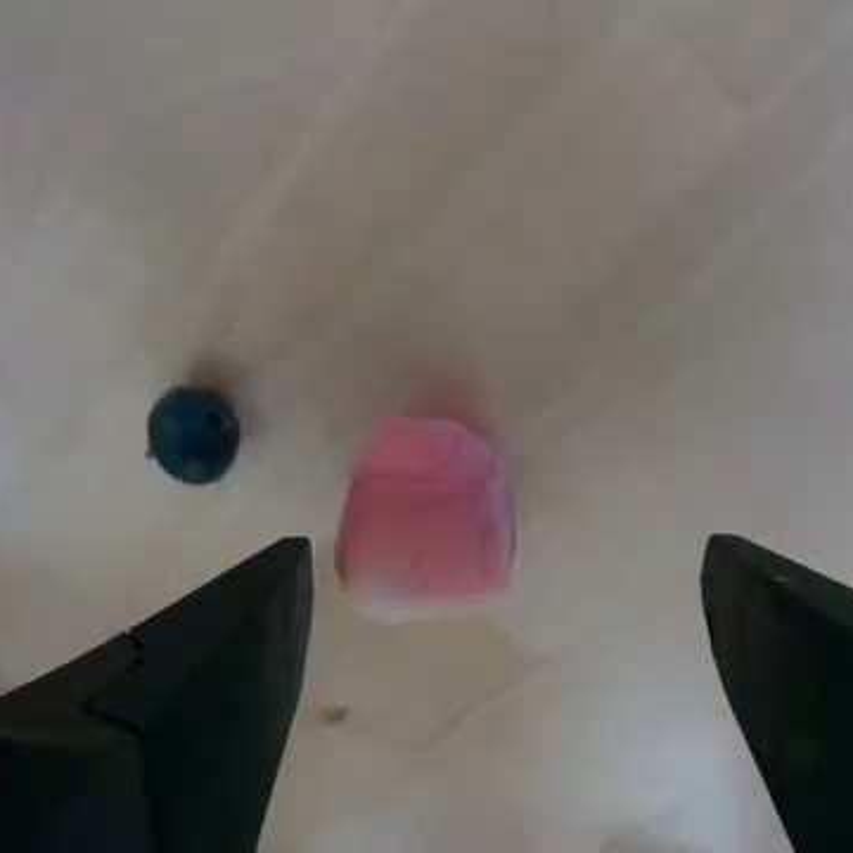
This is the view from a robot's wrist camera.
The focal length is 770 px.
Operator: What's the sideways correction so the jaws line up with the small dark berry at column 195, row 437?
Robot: 4.4 centimetres left
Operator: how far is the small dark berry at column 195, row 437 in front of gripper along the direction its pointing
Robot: 1.4 centimetres
